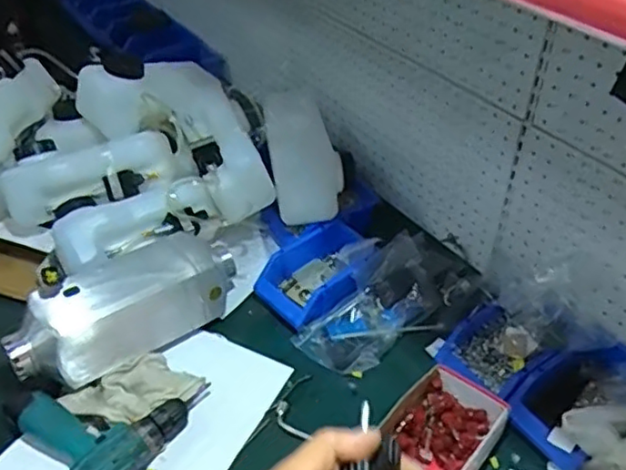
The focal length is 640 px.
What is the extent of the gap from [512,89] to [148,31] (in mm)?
1019

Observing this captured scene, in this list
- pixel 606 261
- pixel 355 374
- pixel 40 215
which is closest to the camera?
pixel 606 261

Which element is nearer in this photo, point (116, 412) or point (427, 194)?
point (116, 412)

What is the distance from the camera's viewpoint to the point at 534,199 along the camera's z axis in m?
0.913

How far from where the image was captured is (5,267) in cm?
107.8

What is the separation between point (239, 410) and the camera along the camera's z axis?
0.902 metres

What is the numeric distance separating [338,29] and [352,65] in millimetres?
69

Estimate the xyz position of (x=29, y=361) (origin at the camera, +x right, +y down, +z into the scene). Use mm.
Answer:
(-376, 167, 845)

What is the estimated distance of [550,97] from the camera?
0.816 meters

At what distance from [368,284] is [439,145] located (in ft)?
0.886

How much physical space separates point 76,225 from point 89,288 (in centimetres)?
15.8

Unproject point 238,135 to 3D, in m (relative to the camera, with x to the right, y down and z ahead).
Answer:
(-0.122, -0.164, 1.047)

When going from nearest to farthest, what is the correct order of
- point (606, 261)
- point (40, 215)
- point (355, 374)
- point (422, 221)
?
point (606, 261), point (355, 374), point (40, 215), point (422, 221)

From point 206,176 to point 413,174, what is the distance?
37.8 cm

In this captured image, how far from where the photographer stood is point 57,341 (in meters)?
0.823

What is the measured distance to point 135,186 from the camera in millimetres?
1037

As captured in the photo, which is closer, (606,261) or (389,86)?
(606,261)

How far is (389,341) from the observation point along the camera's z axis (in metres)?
0.963

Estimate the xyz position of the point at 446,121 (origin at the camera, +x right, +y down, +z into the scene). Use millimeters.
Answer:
(216, -184, 1033)

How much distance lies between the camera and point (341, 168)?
3.486 feet

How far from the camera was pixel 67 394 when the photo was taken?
0.877 metres

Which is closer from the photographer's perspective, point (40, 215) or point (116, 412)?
point (116, 412)

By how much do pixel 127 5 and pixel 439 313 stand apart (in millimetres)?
1244
